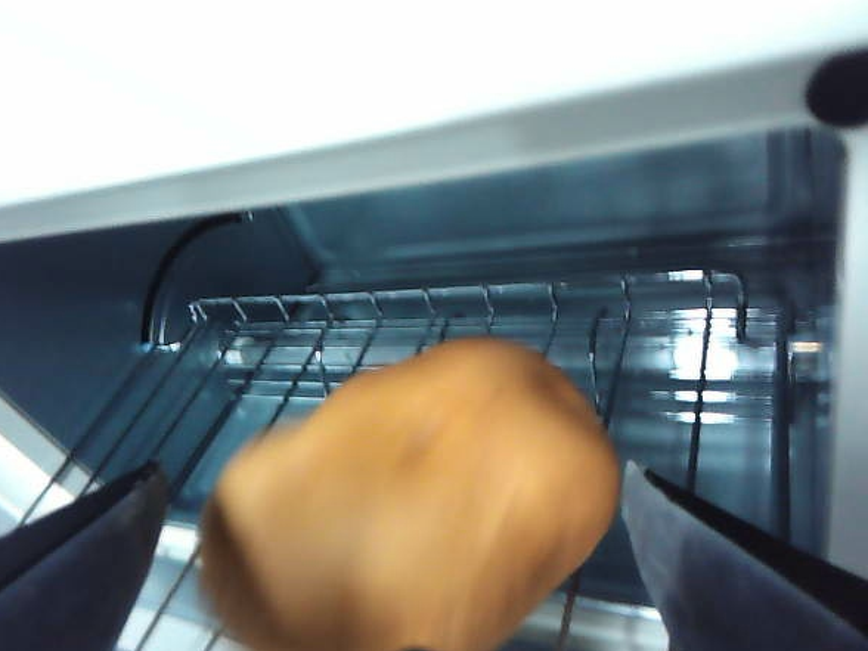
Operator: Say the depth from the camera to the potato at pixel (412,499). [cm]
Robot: 11.0 centimeters
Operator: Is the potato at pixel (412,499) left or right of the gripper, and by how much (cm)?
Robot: 0.1 centimeters to the right
